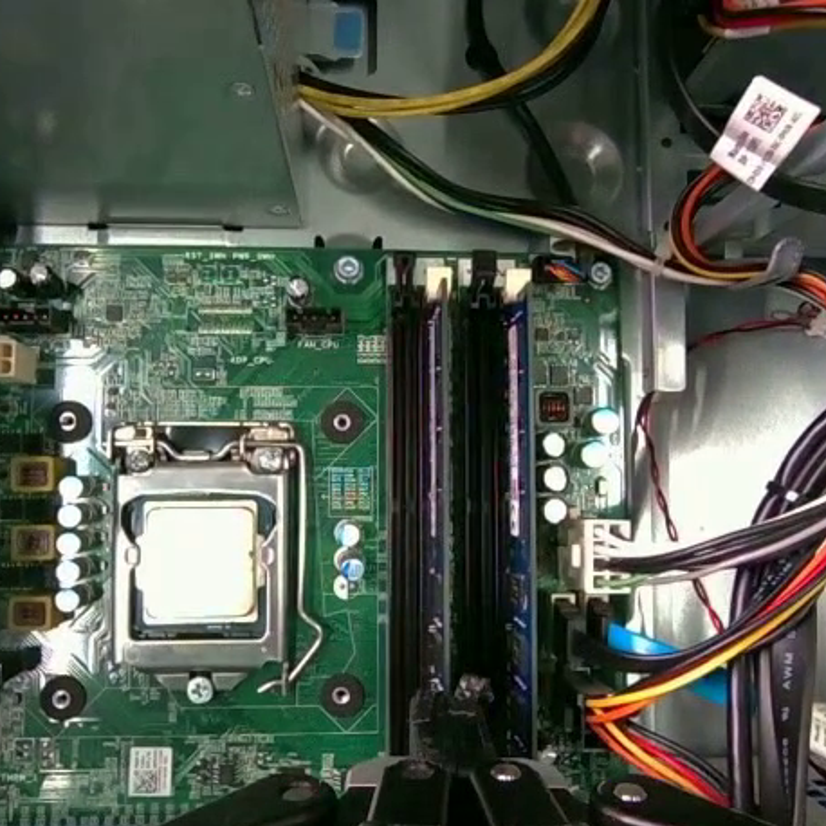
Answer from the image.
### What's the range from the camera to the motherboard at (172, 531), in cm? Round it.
19 centimetres

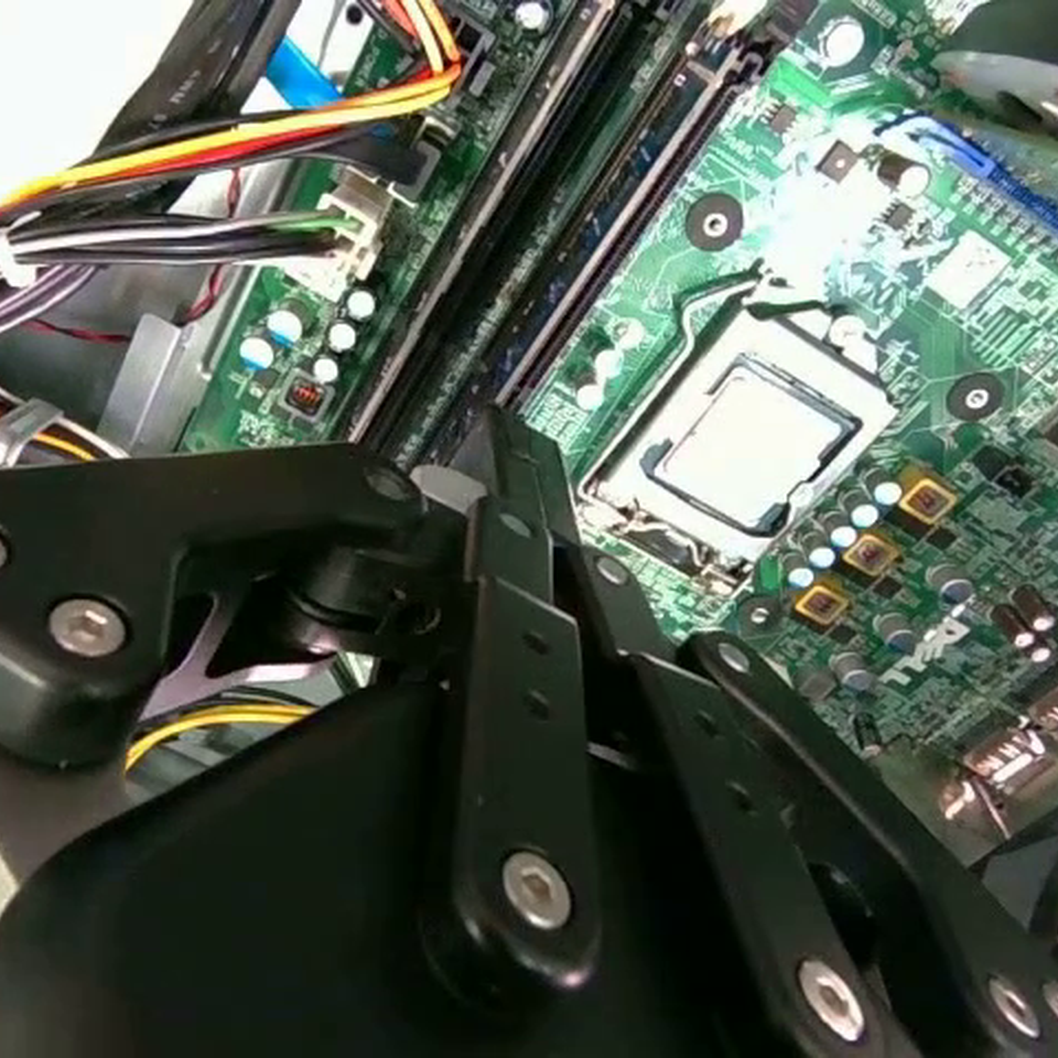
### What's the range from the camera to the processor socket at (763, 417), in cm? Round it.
20 centimetres

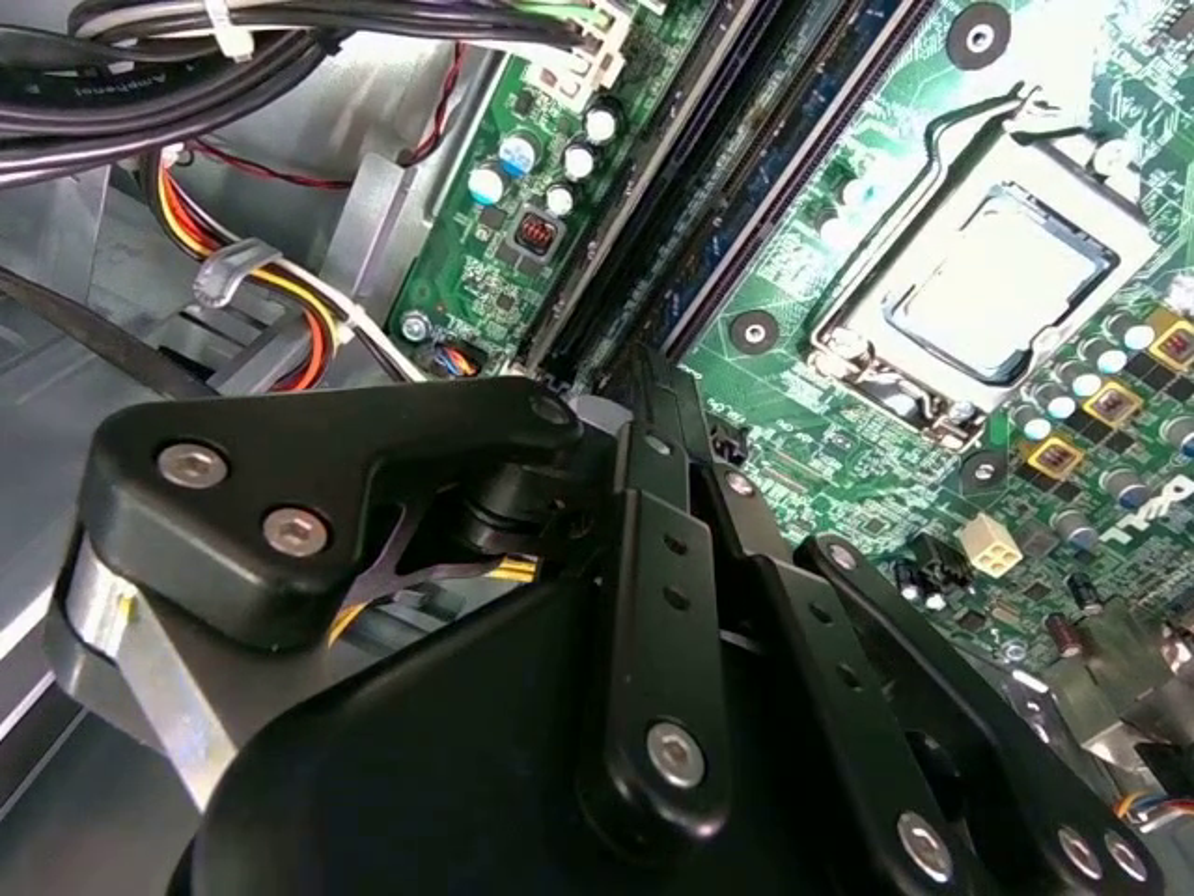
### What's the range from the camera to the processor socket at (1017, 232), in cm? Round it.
16 centimetres

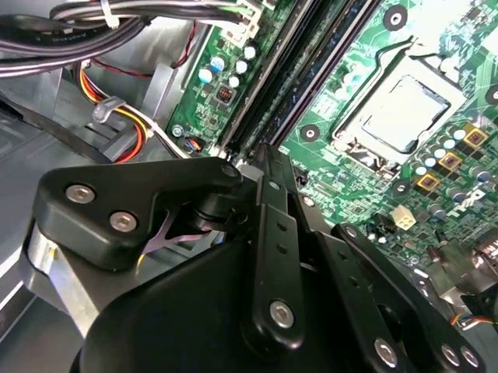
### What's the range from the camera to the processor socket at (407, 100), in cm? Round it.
17 centimetres

